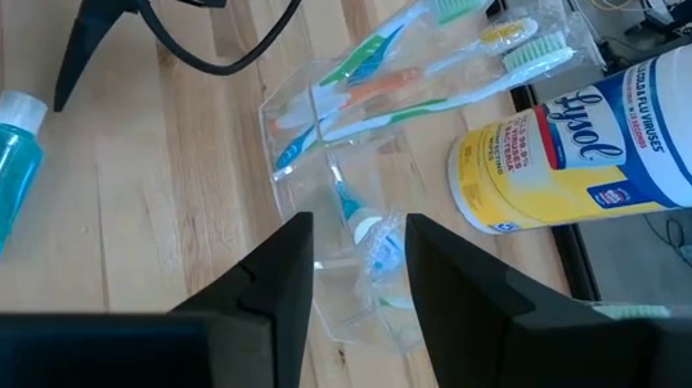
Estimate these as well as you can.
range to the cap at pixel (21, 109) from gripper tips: 21.2 centimeters
